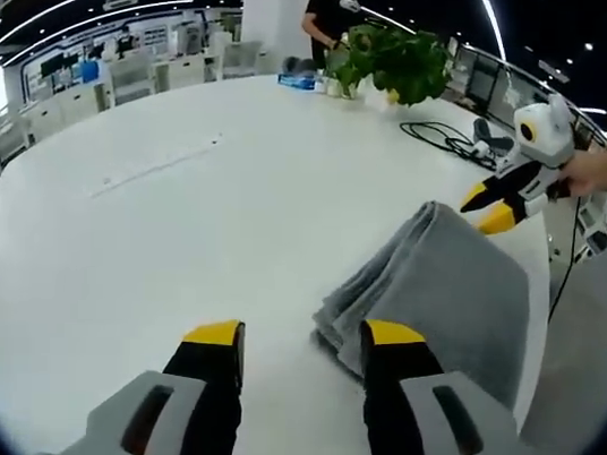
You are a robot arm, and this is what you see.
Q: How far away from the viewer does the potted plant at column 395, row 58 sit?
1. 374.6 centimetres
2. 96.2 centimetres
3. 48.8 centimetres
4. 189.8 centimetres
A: 3
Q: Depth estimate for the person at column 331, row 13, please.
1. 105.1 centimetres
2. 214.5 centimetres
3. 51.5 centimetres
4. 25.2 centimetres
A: 1
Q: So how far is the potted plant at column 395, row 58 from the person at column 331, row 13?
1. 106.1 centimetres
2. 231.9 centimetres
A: 1
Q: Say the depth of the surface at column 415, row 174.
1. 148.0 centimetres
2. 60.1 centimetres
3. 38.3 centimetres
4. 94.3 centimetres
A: 3
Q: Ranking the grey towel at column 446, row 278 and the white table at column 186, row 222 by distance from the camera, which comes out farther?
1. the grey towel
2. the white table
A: 2
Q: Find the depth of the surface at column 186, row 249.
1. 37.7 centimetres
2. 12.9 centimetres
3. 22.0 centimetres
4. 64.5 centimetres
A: 3
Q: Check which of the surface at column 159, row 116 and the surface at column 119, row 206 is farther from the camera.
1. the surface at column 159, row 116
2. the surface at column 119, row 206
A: 1
